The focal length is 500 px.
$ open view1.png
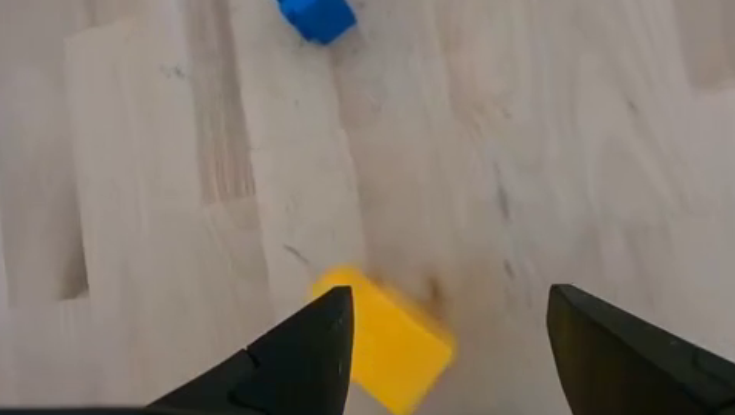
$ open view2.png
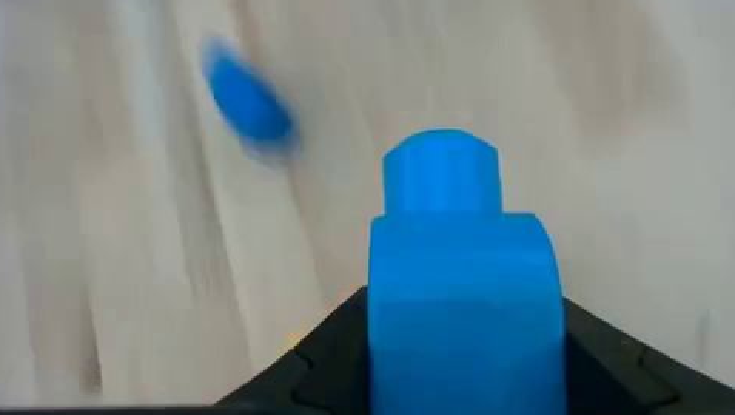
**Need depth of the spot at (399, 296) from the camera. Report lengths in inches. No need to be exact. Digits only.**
3

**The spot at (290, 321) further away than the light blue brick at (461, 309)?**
Yep

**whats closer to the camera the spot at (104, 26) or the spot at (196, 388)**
spot at (196, 388)

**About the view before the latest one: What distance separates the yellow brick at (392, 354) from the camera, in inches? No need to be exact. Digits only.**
7

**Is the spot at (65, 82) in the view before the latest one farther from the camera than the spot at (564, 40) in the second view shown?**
Yep

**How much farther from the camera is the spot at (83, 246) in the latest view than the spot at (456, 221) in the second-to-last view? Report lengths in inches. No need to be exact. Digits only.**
4

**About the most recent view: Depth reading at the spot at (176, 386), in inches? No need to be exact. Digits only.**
10

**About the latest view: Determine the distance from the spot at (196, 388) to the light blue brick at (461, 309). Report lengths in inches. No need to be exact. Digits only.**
9

